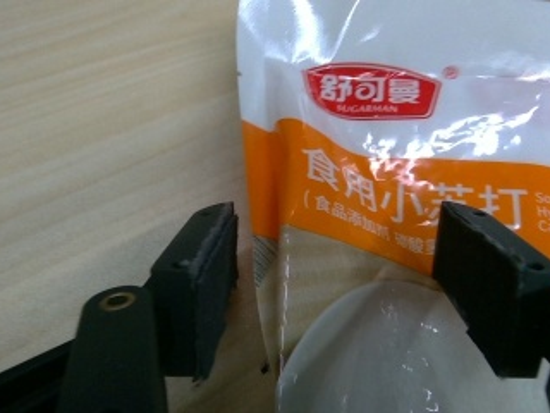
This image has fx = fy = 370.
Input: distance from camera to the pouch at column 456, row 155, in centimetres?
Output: 13.8cm, roughly.
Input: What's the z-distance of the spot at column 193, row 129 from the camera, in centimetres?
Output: About 14.1cm.
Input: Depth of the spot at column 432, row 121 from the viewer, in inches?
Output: 5.7in or so.
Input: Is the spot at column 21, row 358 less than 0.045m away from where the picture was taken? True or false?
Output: false
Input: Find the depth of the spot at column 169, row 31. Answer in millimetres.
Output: 159mm, roughly.
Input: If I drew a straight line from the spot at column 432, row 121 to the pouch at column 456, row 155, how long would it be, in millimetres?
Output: Roughly 17mm in a straight line.
